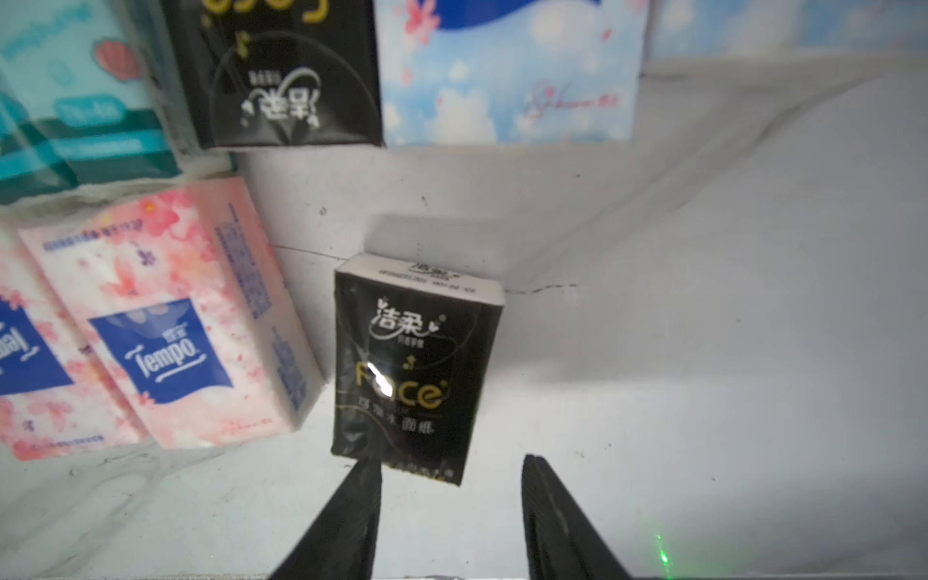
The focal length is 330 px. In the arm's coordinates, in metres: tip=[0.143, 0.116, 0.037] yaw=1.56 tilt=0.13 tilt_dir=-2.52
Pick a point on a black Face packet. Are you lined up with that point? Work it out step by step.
Black Face packet: at (417, 315)
Going straight down, the gripper lands at: (455, 460)
Error right in the image ≈ -0.010 m
Error up in the image ≈ 0.045 m
Image right, in the arm's axes = (cos(yaw), sin(yaw)) = (cos(1.56), sin(1.56)) = (0.011, 1.000)
Image up, in the arm's axes = (-sin(yaw), cos(yaw)) = (-1.000, 0.011)
Move = error right × image right + error up × image up = -0.010 × (0.011, 1.000) + 0.045 × (-1.000, 0.011) = (-0.045, -0.010) m
New position = tip + move = (0.143, 0.116) + (-0.045, -0.010) = (0.098, 0.106) m
Length of the move = √((-0.045)² + (-0.010)²) = 0.046 m
Lined up (within 0.02 m)? 0.046 ≥ 0.02, so no
